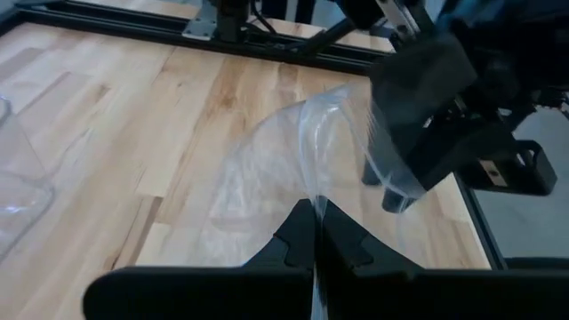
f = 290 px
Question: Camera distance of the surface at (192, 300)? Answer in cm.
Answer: 3.5 centimeters

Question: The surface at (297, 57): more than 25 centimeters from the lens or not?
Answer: Yes

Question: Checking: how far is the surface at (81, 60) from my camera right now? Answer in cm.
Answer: 45.8 centimeters

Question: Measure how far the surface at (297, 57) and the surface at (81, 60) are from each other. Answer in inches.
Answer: 14.1 inches

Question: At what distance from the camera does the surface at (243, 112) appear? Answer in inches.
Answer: 16.8 inches

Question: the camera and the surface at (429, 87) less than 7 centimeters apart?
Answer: No

